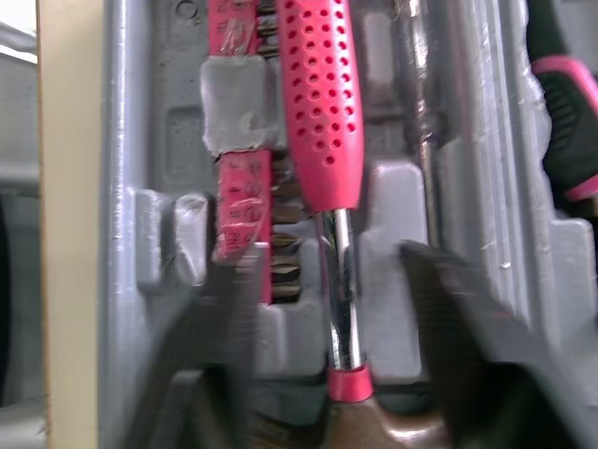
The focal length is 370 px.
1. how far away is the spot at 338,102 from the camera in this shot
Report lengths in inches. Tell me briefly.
4.1 inches or so.
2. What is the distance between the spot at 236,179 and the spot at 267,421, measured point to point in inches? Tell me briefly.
Just about 3.0 inches.
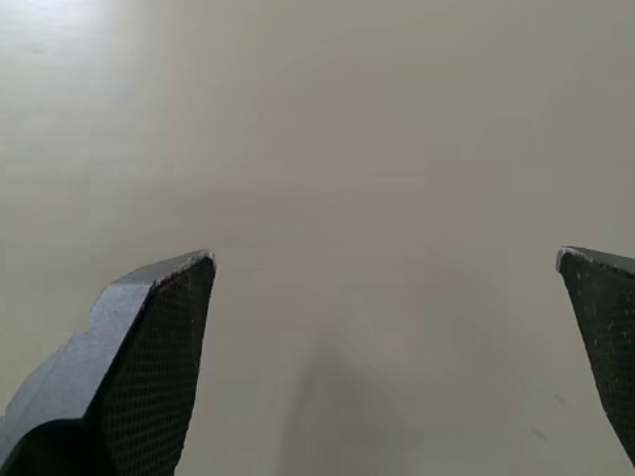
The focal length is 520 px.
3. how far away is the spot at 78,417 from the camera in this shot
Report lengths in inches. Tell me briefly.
2.3 inches or so.
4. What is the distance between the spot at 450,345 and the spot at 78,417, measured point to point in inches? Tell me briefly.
Just about 3.3 inches.
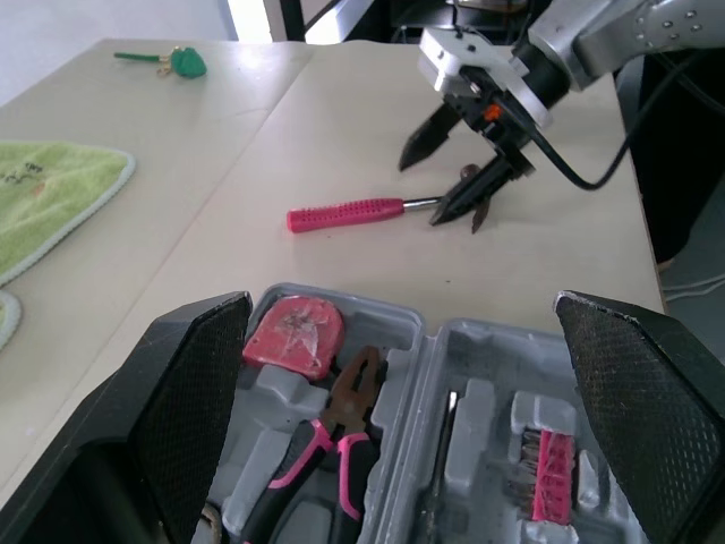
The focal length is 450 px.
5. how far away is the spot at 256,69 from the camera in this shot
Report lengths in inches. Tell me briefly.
24.0 inches or so.
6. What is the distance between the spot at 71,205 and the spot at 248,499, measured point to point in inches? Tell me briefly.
Just about 13.6 inches.
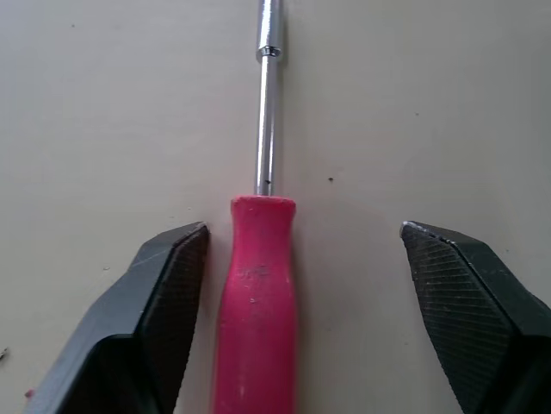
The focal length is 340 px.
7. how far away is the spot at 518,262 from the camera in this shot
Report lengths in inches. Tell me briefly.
4.1 inches or so.
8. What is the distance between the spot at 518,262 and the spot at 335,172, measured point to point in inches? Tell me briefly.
Just about 2.5 inches.
